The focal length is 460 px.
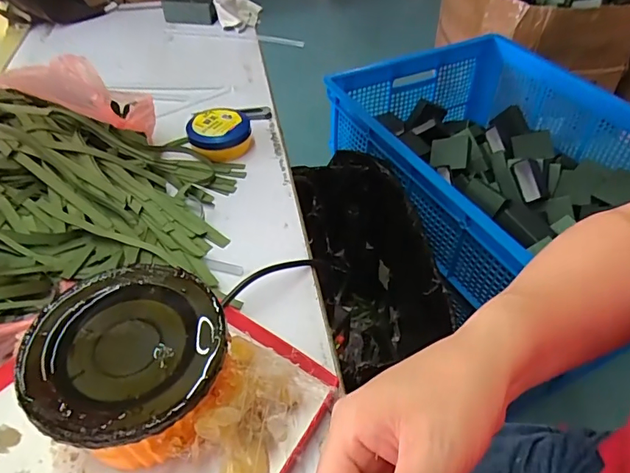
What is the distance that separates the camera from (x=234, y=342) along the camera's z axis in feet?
1.080

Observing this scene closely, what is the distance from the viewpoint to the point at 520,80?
4.264ft

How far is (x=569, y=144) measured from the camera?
1.152m

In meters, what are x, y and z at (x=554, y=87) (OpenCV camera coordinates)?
(0.633, -0.394, 1.222)

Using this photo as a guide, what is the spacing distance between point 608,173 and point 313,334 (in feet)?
3.205

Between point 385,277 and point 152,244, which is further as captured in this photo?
point 385,277

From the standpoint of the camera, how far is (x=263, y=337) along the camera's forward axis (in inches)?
13.93

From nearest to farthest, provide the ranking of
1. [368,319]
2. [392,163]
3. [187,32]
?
[187,32]
[392,163]
[368,319]

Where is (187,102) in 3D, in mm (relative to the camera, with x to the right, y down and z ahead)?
(-173, -183, 631)

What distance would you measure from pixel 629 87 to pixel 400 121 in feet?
3.184

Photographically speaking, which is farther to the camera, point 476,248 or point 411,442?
point 476,248

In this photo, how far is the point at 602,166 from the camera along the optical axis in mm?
1072

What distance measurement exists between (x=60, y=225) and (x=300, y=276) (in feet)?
0.760

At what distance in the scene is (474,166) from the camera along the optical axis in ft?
3.661

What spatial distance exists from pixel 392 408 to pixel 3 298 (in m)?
0.325

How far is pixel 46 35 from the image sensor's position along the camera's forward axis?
2.608 feet

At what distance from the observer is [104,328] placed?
0.944 feet

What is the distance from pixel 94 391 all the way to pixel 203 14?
2.368 ft

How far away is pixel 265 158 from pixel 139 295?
27.4 centimetres

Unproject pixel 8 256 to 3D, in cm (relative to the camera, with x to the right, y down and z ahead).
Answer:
(-27.2, 1.8, 41.0)

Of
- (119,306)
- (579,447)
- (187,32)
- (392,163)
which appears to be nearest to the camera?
(119,306)

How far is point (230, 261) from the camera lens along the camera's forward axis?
42.2 cm

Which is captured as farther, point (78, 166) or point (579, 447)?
point (78, 166)
